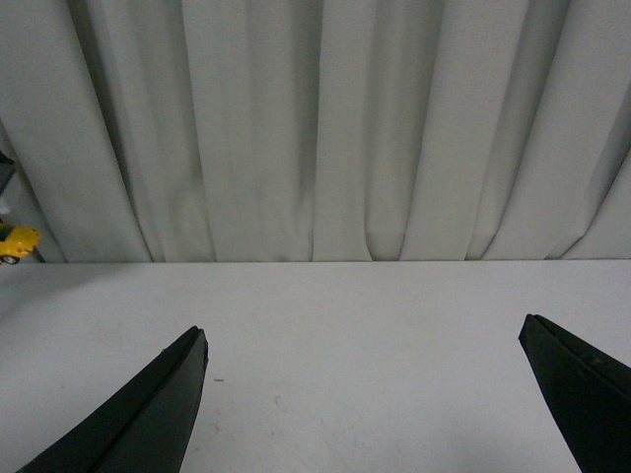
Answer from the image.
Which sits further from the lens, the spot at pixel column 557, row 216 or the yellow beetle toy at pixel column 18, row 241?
spot at pixel column 557, row 216
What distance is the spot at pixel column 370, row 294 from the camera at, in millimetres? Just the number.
520
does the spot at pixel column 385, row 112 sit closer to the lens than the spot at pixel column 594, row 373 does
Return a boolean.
False
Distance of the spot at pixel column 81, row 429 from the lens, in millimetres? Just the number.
69
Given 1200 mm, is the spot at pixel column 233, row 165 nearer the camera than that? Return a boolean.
True
